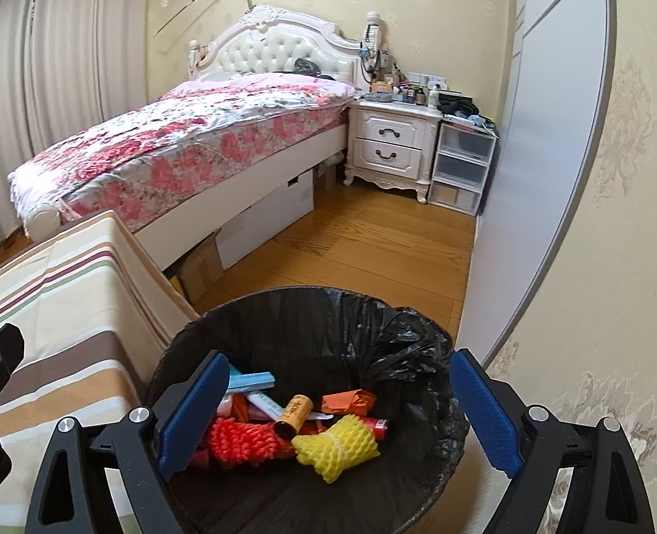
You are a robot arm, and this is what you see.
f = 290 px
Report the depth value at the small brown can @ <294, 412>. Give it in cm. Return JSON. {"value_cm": 25.7}
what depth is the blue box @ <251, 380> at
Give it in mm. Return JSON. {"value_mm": 286}
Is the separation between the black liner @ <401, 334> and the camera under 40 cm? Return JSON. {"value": true}
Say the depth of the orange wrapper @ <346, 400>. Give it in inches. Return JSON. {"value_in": 11.1}
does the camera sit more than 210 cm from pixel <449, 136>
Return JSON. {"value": false}
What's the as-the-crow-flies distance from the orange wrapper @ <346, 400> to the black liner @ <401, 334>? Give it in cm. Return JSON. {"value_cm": 9.1}
